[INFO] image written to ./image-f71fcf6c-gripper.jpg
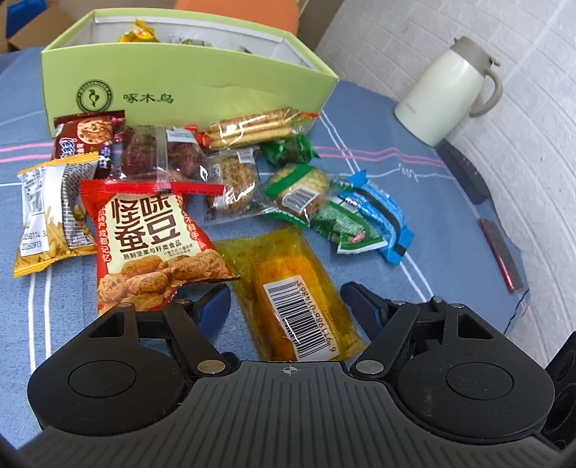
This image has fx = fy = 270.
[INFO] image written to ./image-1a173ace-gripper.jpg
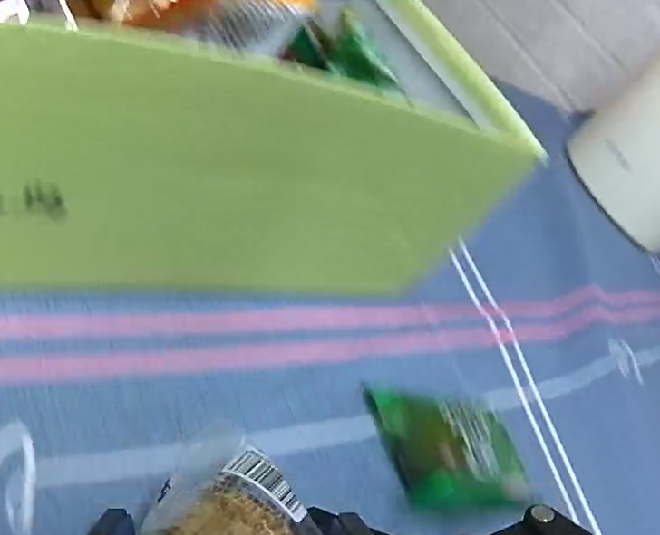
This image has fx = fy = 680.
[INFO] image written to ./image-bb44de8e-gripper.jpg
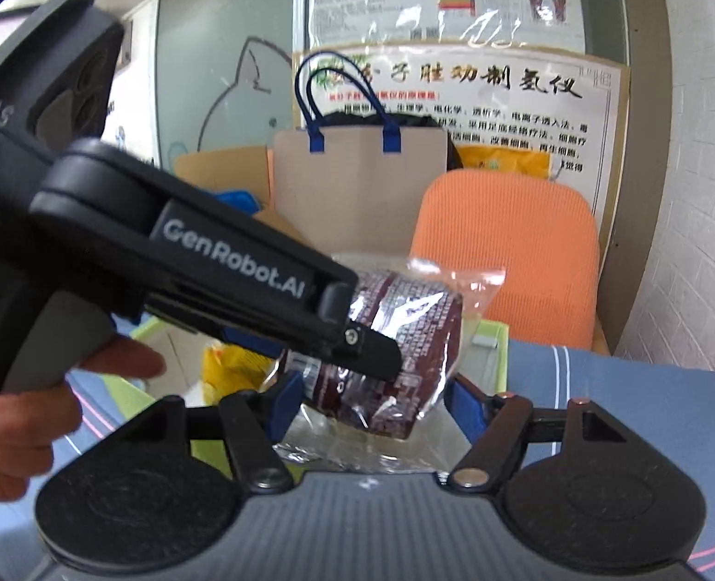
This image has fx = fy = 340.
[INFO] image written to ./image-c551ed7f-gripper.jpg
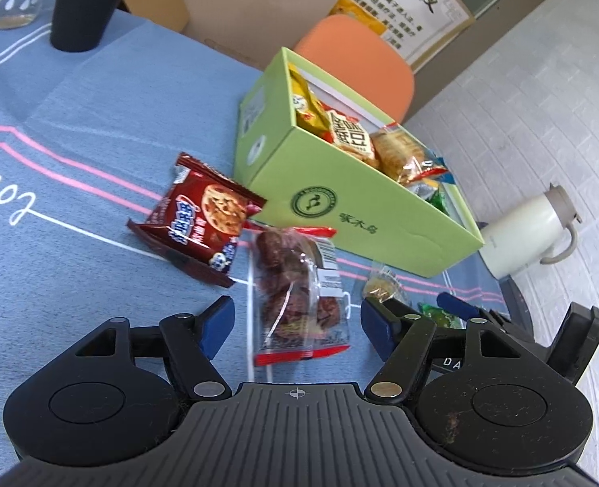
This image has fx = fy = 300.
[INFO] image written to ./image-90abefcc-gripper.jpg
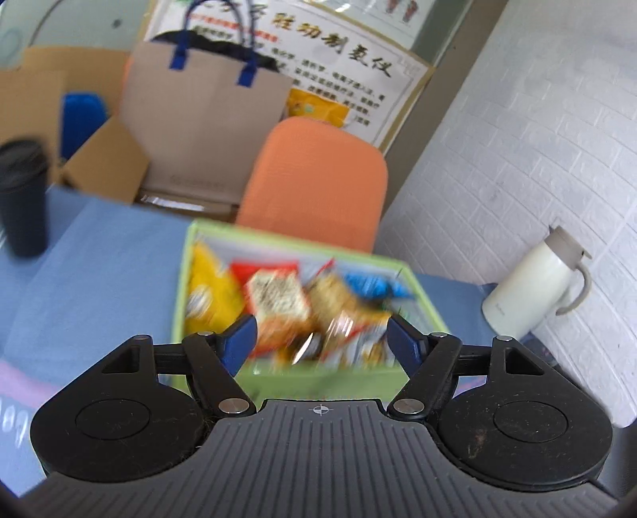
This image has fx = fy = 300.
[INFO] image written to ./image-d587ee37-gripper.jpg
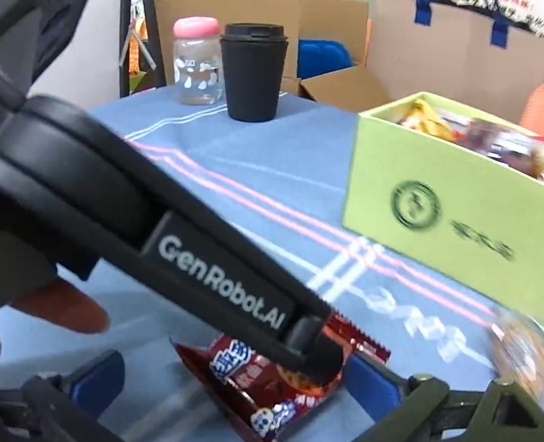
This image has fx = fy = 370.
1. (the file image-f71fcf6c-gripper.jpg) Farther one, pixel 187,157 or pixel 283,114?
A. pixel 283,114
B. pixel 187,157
A
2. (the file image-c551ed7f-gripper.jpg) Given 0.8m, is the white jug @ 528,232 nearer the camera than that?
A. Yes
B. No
A
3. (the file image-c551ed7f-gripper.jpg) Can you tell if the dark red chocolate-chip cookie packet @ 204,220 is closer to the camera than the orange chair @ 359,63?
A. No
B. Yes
B
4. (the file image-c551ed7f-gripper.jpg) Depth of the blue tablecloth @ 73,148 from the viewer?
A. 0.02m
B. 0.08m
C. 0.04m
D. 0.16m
D
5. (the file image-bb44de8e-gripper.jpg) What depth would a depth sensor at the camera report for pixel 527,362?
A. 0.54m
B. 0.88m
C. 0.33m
C
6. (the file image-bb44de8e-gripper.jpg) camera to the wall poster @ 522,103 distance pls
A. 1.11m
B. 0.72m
B
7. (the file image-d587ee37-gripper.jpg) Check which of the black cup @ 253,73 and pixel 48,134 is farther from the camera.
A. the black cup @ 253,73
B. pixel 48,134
A
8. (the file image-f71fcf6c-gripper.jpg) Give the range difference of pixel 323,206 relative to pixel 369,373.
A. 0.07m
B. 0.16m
B
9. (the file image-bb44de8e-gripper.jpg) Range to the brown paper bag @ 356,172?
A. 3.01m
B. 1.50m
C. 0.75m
C
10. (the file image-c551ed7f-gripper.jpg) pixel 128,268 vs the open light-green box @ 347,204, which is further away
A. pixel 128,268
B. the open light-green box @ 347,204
B
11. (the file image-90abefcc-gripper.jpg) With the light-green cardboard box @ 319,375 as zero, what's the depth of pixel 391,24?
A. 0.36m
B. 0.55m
B
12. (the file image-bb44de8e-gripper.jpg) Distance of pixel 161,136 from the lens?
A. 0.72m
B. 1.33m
B
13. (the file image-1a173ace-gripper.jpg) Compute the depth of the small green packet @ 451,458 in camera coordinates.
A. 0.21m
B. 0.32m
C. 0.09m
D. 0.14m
A
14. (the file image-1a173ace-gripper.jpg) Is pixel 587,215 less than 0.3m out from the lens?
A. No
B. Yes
A
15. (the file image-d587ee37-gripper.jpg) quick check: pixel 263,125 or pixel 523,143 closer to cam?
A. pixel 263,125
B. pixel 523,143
B
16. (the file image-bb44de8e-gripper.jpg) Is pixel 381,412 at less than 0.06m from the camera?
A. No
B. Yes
A
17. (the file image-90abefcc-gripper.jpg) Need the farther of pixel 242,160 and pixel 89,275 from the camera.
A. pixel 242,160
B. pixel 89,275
A
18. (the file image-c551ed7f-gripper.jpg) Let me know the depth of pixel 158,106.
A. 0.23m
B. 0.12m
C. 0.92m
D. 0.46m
A
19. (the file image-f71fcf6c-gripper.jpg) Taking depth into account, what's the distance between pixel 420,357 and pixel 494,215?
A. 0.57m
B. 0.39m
A
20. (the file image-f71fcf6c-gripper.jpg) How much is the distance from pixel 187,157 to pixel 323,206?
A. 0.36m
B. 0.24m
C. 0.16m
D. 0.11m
D
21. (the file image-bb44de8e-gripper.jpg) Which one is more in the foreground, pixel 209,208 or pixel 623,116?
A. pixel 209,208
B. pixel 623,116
A
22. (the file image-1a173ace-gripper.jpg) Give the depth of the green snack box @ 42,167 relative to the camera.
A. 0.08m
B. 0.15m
B
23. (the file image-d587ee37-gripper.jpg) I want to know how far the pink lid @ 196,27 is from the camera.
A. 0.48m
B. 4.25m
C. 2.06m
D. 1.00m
A
